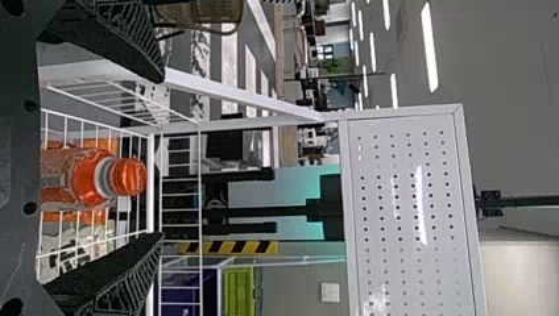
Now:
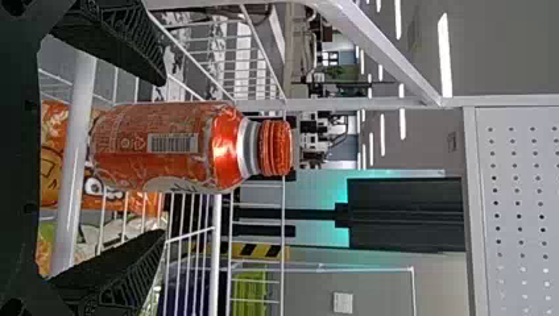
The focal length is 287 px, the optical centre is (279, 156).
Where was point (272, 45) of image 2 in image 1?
[261, 45]
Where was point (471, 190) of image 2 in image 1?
[344, 189]
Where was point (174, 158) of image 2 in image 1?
[52, 190]
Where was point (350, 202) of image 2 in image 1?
[322, 197]
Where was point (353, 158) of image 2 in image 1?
hidden
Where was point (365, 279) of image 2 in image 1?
hidden
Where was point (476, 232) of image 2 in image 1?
[348, 223]
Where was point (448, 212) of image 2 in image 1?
hidden
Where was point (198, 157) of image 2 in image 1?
[65, 188]
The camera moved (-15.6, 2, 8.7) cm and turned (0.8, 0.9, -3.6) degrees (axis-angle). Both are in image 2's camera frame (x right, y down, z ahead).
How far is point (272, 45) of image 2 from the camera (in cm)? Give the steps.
Match in image 1: (261, 45)
Lens distortion: small
Without the rotation = (261, 45) rotated by (-0.8, -0.9, 3.6) degrees = (263, 48)
Disparity in x = 263 - 272 = -9 px, too small to triangulate
Depth by eye ≈ 529.8 cm
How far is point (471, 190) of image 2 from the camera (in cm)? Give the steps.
Match in image 1: (344, 189)
Lens distortion: small
Without the rotation = (344, 189) rotated by (-0.8, -0.9, 3.6) degrees = (337, 197)
Disparity in x = 337 - 471 = -134 px
Pixels from centre = 337 - 279 = 58 px
Depth = (focal length * move right - pixels from centre * move ahead) / disparity = (287 * (-15.6) - 58 * 8.7) / (-134) = (-4477.2 - 504.6) / (-134) = -4981.8 / (-134) = 37.2 cm
